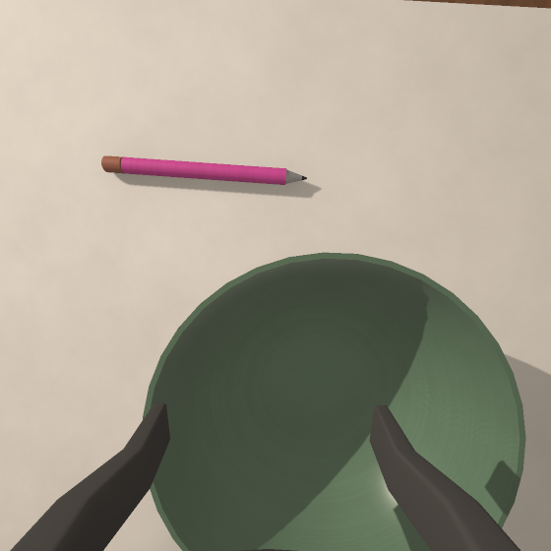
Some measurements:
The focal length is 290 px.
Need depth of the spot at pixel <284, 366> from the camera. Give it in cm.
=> 21.7 cm
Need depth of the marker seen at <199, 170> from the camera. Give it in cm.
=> 20.4 cm
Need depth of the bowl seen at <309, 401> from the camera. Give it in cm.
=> 21.8 cm
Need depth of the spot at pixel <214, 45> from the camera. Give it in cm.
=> 21.1 cm
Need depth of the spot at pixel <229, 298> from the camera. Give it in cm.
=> 16.4 cm
